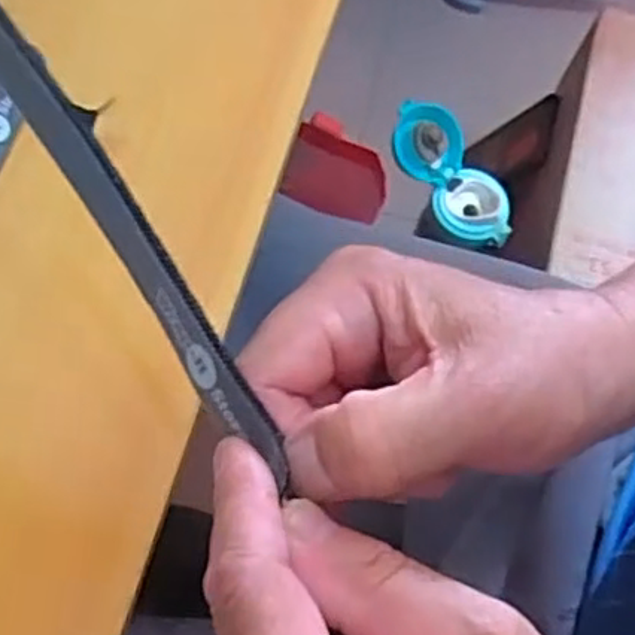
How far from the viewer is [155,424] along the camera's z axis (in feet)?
1.176

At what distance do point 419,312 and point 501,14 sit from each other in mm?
890

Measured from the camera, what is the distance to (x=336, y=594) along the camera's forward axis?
20.9 centimetres

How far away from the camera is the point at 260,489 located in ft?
0.721

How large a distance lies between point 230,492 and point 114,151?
0.686ft

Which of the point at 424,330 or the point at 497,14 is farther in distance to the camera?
the point at 497,14

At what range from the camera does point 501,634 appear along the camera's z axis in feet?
0.658

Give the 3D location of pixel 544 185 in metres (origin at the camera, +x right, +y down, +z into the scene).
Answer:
(0.192, -0.111, 0.790)

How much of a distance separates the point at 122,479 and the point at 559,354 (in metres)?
0.191

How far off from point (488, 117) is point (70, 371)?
0.877 meters

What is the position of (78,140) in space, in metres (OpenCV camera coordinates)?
(-0.067, -0.049, 0.249)

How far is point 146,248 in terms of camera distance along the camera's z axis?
0.799 feet

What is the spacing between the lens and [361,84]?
1119 mm

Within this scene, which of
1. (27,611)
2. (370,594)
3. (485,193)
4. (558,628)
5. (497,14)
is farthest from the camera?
(497,14)

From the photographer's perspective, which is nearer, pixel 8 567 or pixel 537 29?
pixel 8 567

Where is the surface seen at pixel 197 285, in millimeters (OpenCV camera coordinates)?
(-50, -13, 371)

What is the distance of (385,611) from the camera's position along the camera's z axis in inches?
8.11

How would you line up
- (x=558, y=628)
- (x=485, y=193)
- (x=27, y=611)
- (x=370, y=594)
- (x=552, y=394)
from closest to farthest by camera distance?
(x=370, y=594)
(x=552, y=394)
(x=27, y=611)
(x=558, y=628)
(x=485, y=193)

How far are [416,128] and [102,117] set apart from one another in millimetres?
370

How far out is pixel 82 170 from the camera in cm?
25.3

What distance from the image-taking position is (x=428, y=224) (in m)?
0.767

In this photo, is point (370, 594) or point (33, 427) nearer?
point (370, 594)

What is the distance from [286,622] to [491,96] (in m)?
1.006
